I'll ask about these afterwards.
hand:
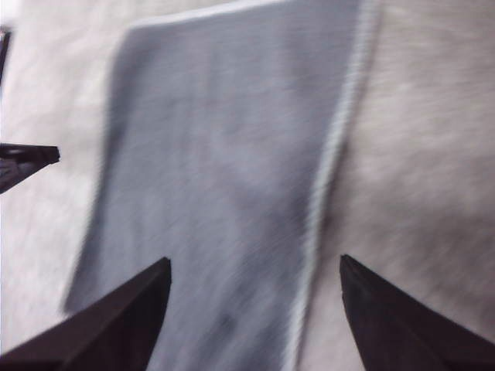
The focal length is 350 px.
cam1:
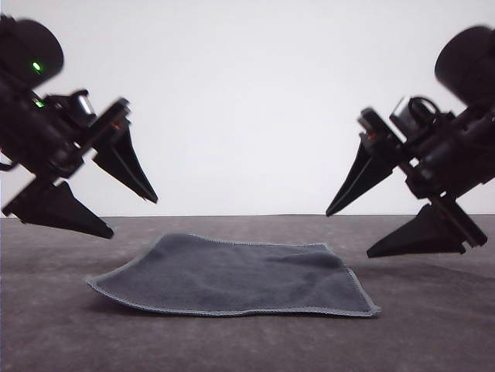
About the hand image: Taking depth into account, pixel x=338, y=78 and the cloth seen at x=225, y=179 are 0.085 m apart.
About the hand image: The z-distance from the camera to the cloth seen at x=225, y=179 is 0.208 m.
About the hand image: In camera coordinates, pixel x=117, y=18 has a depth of 0.360 m.
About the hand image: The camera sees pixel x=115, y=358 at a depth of 0.084 m.
